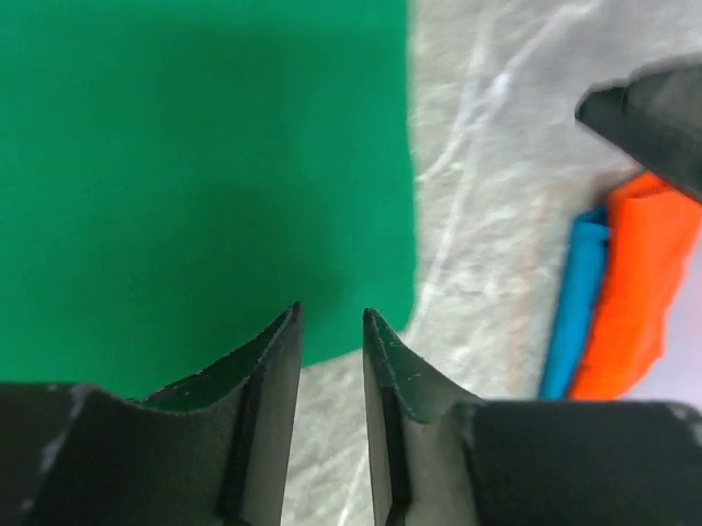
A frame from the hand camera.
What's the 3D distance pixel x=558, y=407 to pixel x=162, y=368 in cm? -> Roughly 16.7 cm in a straight line.
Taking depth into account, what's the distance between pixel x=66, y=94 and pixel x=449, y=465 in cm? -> Approximately 15.1 cm.
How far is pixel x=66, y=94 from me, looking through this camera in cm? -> 13.0 cm from the camera.
